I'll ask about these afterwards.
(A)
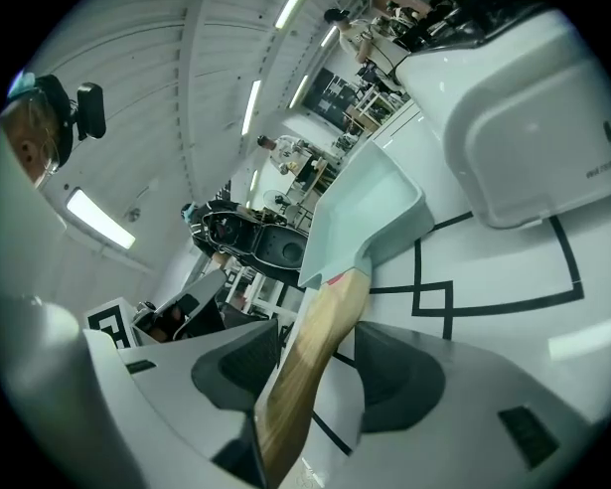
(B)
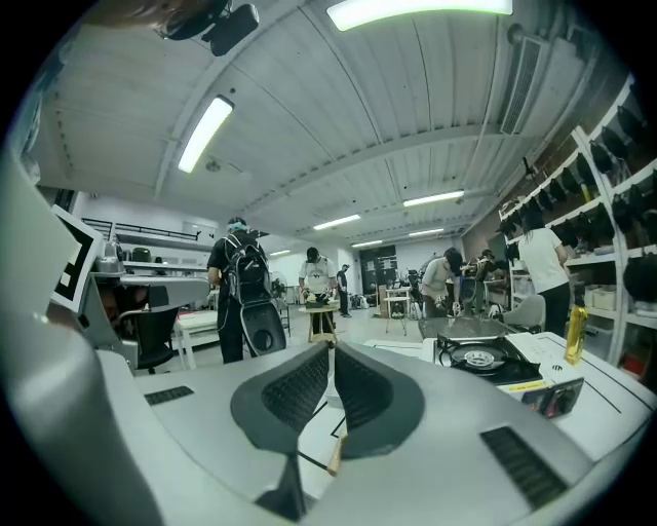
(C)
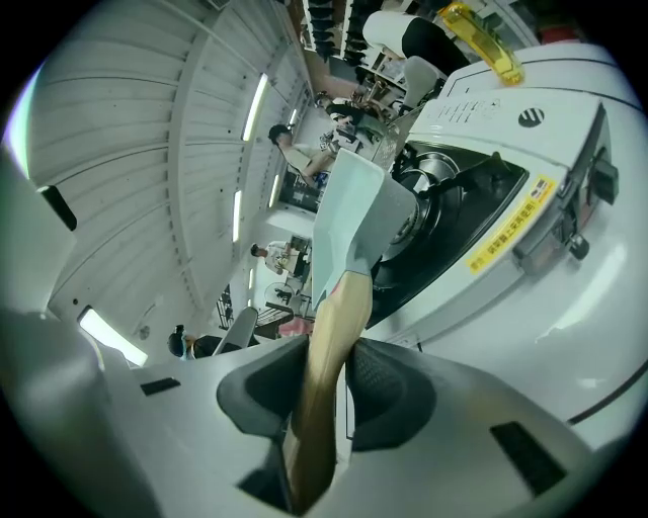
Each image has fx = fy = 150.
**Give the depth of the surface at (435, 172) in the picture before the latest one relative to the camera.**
2.42 m

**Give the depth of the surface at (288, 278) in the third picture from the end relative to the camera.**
1.42 m

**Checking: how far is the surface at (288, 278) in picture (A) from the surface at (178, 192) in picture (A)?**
3.06 m

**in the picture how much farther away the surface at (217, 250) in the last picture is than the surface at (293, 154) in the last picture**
2.02 m

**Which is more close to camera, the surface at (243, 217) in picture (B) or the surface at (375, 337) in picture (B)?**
The surface at (375, 337) in picture (B)

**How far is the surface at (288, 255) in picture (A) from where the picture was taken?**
1.23 m

